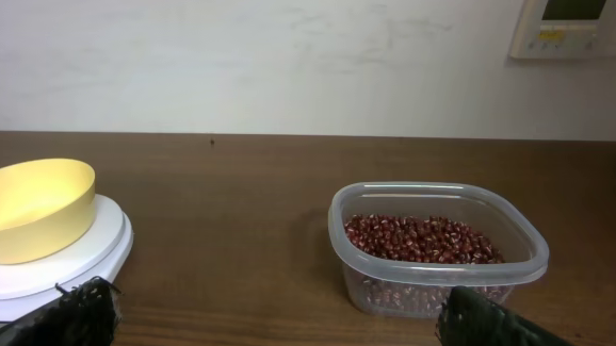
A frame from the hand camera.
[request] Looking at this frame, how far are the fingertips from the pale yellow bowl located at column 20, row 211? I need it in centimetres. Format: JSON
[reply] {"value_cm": 36.3}
